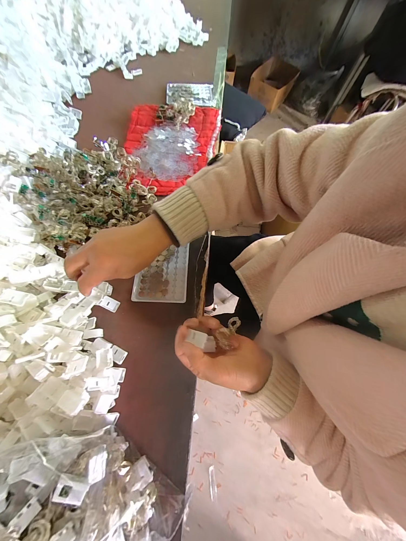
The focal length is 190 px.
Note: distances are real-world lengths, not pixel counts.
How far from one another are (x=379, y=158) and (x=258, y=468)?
1.130 m

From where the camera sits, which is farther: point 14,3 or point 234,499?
point 234,499

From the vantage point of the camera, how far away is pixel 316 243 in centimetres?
22.1

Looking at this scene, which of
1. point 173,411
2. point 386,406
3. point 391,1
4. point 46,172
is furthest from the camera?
point 391,1

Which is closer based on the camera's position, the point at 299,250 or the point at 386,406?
the point at 386,406

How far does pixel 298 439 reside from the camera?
0.255 meters

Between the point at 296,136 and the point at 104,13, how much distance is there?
0.838 metres

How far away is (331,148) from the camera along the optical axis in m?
0.209

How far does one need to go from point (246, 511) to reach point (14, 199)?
1.260 m

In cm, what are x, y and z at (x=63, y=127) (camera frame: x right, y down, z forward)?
(-33.8, -34.5, 46.6)

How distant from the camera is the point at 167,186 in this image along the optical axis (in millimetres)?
426

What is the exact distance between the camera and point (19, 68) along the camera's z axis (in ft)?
1.471

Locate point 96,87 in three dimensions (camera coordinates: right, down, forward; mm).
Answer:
(-310, -535, 561)

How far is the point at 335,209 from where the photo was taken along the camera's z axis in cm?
19.3

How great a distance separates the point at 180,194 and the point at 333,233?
0.642 ft

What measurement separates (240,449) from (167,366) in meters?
0.857

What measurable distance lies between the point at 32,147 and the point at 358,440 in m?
0.675

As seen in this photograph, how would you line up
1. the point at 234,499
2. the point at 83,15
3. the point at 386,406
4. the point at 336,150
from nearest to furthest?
the point at 386,406
the point at 336,150
the point at 83,15
the point at 234,499

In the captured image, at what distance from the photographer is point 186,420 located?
27.5cm

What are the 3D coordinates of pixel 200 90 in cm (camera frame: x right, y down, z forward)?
(-0.7, -51.4, 55.1)

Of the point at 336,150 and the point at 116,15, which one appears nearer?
the point at 336,150

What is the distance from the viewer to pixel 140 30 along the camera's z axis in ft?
2.067

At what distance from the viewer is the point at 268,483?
78.3 centimetres
